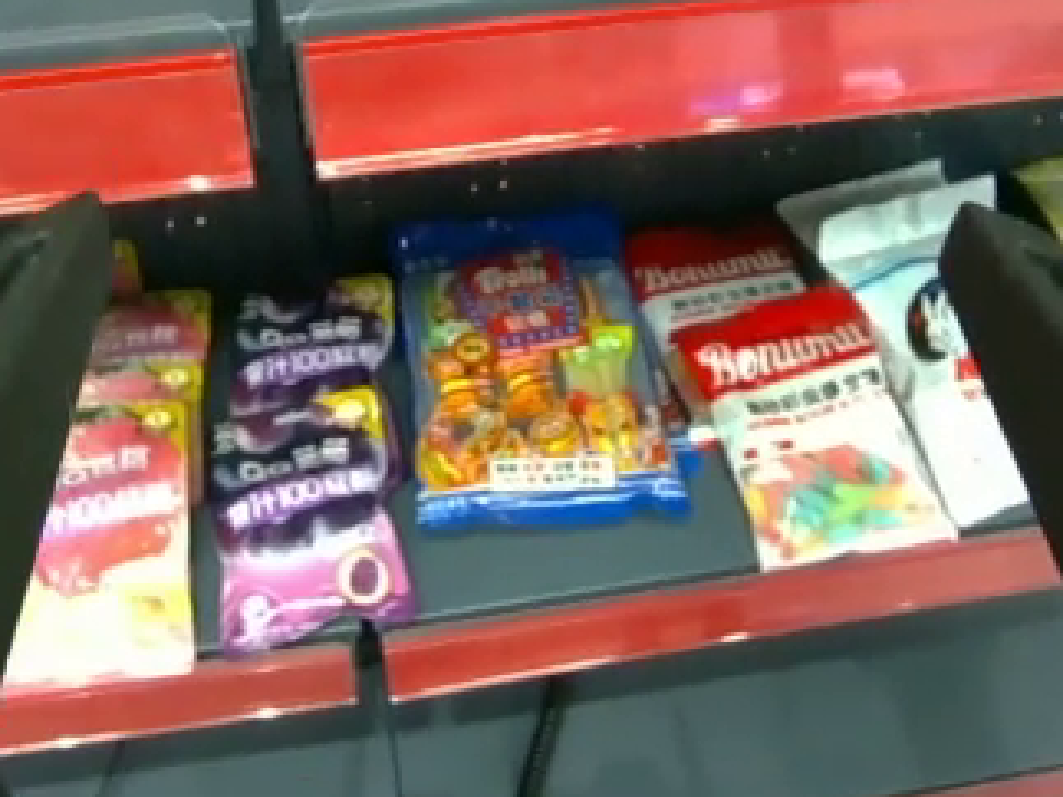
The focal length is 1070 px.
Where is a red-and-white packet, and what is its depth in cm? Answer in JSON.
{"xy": [788, 367], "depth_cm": 67.5}
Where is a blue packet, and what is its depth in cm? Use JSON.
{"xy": [544, 452], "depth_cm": 64.5}
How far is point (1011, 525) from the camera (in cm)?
65.4
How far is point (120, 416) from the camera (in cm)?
65.5
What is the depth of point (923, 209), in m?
0.745
